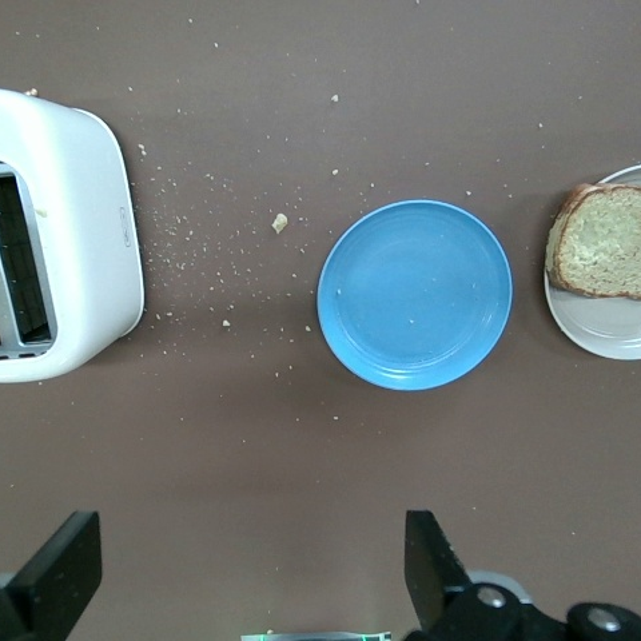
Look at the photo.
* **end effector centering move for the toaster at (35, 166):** Left: 6.7 in; up: 6.2 in
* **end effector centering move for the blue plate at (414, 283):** Right: 5.6 in; up: 2.9 in
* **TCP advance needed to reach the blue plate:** 15.1 in
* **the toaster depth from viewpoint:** 14.5 in
